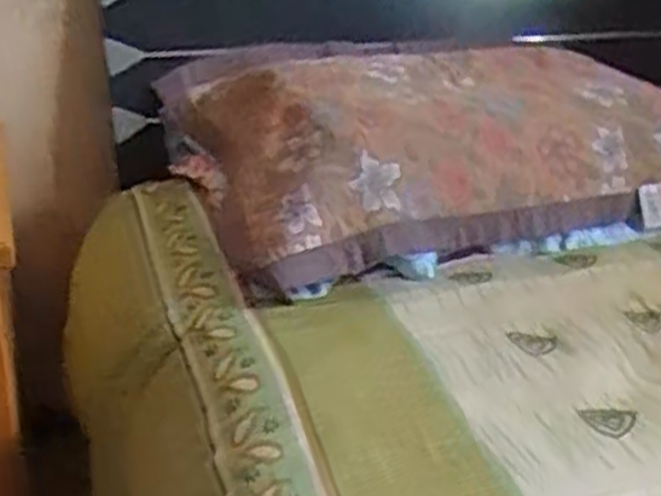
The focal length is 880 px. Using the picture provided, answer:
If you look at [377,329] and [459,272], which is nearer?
[377,329]

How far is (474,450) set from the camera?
28.28 inches

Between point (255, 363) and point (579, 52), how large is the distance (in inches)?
26.84

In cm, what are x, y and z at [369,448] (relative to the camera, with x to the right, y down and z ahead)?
(3.2, 16.5, 73.0)

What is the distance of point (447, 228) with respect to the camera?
0.975m

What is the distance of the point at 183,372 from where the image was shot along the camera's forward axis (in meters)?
0.893

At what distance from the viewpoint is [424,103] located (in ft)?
3.304

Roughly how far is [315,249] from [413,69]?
0.323 m

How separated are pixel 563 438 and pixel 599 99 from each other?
552 mm

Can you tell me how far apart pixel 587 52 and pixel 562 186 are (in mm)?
302

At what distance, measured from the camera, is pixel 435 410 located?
76.3 cm

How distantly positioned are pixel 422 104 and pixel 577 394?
38.5 centimetres

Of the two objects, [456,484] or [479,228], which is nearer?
[456,484]

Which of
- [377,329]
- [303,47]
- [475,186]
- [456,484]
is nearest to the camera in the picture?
[456,484]

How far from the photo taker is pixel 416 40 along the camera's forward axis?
1228 millimetres

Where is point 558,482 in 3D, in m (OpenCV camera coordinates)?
(0.183, 0.188, 0.702)

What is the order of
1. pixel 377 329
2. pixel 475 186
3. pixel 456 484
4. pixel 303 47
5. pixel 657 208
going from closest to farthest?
1. pixel 456 484
2. pixel 377 329
3. pixel 475 186
4. pixel 657 208
5. pixel 303 47

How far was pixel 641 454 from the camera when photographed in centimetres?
72.4

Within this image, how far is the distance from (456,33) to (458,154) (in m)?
0.358

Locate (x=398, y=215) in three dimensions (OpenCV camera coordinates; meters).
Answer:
(0.075, -0.035, 0.972)

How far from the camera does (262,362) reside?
826mm

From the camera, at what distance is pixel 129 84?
124.6 centimetres

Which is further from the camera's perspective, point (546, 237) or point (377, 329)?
point (546, 237)
